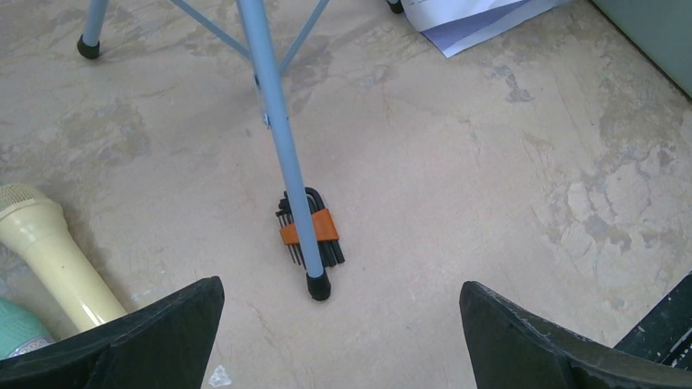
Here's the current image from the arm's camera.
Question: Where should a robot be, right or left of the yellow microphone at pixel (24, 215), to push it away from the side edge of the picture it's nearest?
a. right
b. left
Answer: b. left

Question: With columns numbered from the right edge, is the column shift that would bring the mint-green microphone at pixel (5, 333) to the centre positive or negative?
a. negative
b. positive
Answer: a. negative

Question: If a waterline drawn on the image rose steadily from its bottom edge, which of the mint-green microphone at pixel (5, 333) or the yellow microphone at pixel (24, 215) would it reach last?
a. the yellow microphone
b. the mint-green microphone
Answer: a. the yellow microphone

